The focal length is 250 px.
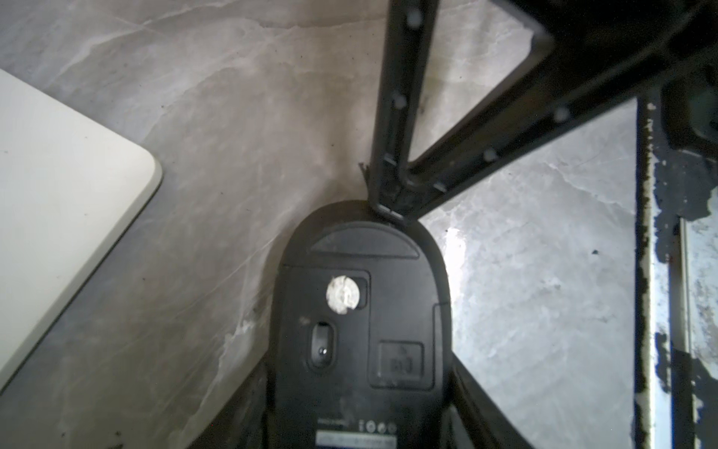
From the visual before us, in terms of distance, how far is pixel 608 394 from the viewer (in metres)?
0.11

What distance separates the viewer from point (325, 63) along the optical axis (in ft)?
0.45

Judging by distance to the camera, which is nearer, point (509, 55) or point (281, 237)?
point (281, 237)

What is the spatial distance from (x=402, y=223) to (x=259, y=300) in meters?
0.07

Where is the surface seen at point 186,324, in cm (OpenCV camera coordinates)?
(-6.8, 3.8, 10.0)

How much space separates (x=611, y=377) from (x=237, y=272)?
0.546 feet

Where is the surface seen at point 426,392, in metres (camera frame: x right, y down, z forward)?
(0.020, 0.045, 0.071)

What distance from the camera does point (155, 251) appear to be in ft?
0.35

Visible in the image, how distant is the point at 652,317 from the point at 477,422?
0.402 feet

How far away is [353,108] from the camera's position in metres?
0.13

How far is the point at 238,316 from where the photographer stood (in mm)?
102

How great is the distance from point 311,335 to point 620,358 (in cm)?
13.7

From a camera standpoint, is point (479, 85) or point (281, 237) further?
point (479, 85)

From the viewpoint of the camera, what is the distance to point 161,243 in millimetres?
107

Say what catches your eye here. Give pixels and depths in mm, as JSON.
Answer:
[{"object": "upturned black mouse", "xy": [361, 330], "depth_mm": 75}]

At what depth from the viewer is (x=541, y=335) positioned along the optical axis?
0.363 feet

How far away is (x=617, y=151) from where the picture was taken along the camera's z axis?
0.459 ft

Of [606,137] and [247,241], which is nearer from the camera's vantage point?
[247,241]
